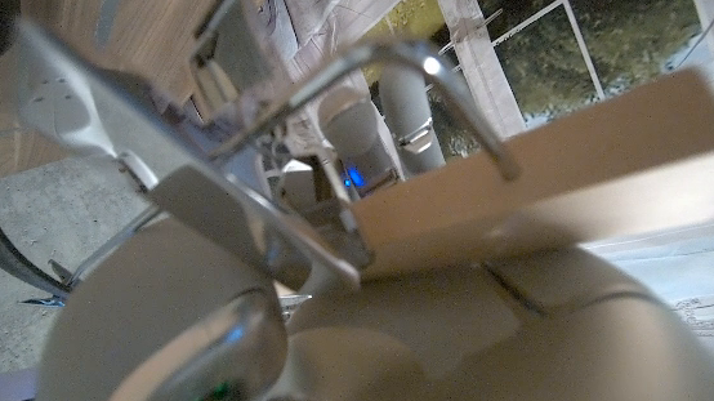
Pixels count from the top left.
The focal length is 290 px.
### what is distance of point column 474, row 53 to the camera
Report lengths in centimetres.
37.7

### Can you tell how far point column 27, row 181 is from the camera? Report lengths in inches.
23.5

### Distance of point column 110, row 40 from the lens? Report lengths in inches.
15.3

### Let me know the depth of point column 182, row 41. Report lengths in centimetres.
49.2

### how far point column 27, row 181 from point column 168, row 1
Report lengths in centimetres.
55.7

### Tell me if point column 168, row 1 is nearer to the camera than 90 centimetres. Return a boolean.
true

